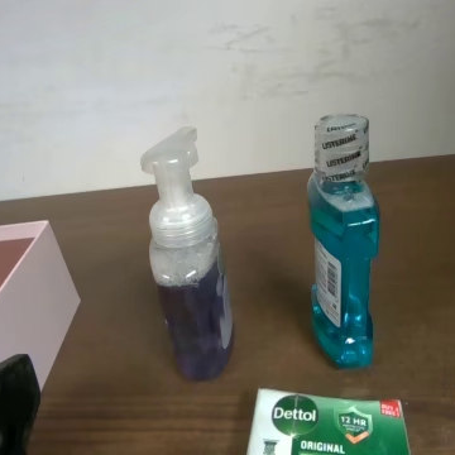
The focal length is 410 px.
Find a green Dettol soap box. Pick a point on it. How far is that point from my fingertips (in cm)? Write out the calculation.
Where the fingertips would meet: at (233, 376), depth ≈ 9.5 cm
Green Dettol soap box: at (330, 424), depth ≈ 23.1 cm
Forward = object depth - fingertip depth = 23.1 - 9.5 = 13.6 cm
Right of the fingertips ≈ 5.5 cm
Down from the fingertips ≈ 7.7 cm
Total distance = √(forward² + right² + down²) = √(13.6² + 5.5² + 7.7²) = 16.6 cm
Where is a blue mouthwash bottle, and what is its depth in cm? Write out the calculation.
Position in the image: (341, 253)
Edge pixels: (315, 242), (378, 240)
Span in the image = √((378 - 315)² + (242 - 240)²) = 63 px
True span ≈ 3.9 cm
Depth = focal length × true span / span in the image = 410 × 3.9 / 63 = 25.4 cm
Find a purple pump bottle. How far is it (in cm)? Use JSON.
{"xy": [187, 285], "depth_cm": 25.7}
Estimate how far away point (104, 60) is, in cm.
54.9
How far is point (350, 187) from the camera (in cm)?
23.9
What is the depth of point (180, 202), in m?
0.252
